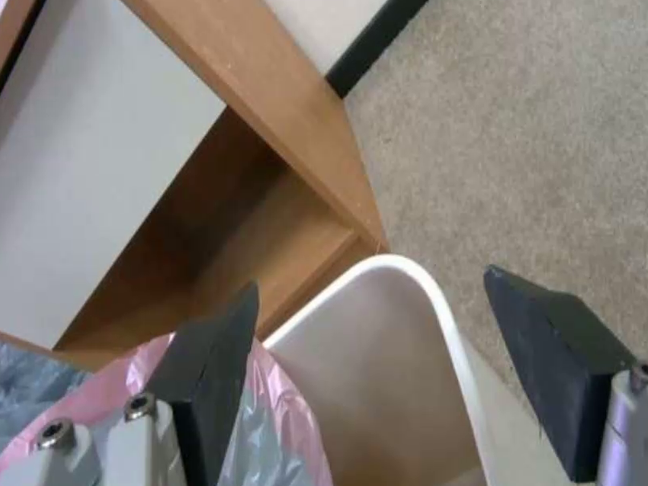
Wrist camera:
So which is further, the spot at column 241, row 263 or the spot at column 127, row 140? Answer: the spot at column 241, row 263
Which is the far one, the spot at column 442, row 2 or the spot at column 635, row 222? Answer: the spot at column 442, row 2
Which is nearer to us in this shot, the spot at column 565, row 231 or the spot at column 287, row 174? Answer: the spot at column 565, row 231
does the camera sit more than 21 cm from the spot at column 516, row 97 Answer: yep
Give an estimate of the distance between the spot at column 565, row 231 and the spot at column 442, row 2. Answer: 41.9 cm
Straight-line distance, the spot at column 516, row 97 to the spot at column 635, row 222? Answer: 20.6 cm
